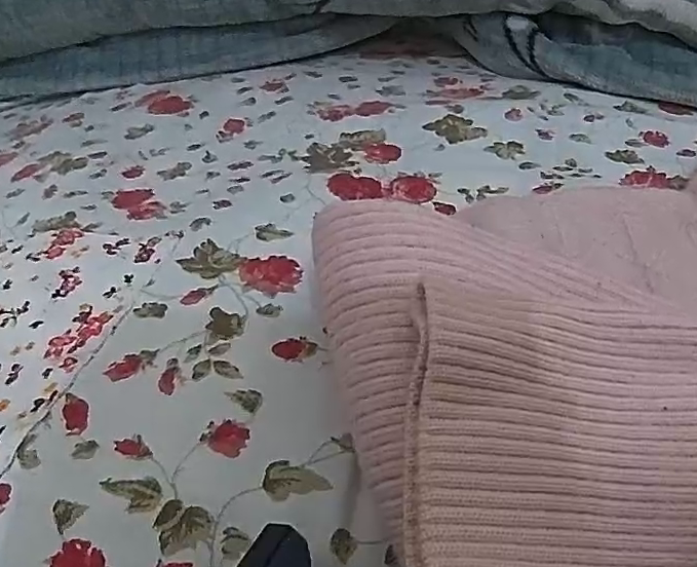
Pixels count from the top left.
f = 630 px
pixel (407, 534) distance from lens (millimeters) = 91
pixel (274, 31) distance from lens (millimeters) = 347
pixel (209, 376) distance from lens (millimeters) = 157
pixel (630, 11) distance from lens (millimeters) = 282
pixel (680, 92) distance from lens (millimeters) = 291
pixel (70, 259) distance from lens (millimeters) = 204
